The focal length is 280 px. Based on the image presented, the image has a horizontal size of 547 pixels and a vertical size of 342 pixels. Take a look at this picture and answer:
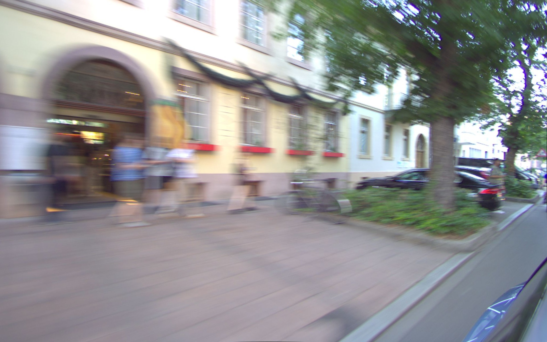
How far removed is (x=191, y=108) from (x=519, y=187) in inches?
601

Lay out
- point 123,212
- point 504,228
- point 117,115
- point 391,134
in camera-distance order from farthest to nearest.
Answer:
point 391,134
point 117,115
point 504,228
point 123,212

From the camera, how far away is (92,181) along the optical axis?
9598 mm

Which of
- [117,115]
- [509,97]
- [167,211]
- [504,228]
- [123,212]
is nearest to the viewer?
[123,212]

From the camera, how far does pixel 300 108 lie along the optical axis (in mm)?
12272

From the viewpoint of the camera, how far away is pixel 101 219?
592 cm

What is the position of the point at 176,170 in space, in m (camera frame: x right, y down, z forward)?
(-2.02, 0.06, 6.10)

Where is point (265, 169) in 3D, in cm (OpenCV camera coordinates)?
(-16, 6, 1056)

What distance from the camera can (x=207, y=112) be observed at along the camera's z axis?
8.98 metres

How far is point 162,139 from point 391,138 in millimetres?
14568

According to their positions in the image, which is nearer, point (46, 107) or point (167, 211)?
point (167, 211)

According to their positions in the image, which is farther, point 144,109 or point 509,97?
point 509,97

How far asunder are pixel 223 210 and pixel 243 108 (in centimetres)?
388

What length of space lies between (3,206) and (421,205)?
873 centimetres

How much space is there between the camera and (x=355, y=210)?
7.23 meters

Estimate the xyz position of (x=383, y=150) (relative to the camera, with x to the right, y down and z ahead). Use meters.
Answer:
(6.76, -0.99, 16.89)

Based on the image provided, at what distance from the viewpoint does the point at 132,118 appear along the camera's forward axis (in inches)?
352

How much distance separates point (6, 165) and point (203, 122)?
4.78 m

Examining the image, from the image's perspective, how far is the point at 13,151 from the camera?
5827mm

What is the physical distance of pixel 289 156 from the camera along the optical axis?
11.5 m

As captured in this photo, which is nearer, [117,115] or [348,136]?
[117,115]

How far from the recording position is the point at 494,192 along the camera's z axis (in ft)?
26.6

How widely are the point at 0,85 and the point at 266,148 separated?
7.07 m
